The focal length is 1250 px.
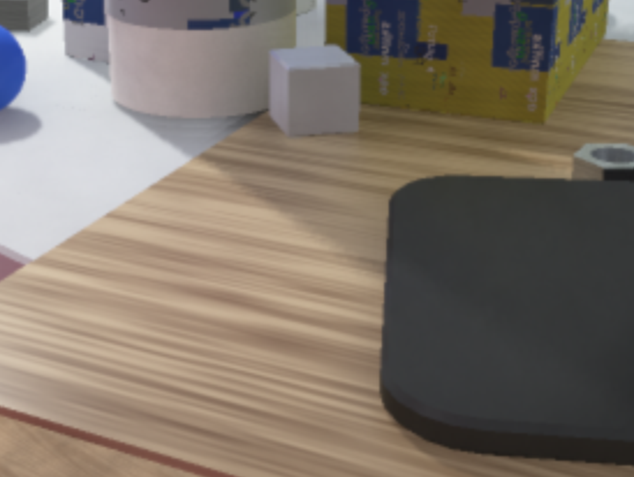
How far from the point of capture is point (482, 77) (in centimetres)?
54.5

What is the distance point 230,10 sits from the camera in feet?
1.750

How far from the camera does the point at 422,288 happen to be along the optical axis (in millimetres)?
372

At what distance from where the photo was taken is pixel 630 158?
1.559 feet

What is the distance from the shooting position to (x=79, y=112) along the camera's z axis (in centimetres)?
56.6

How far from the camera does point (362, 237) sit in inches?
16.96
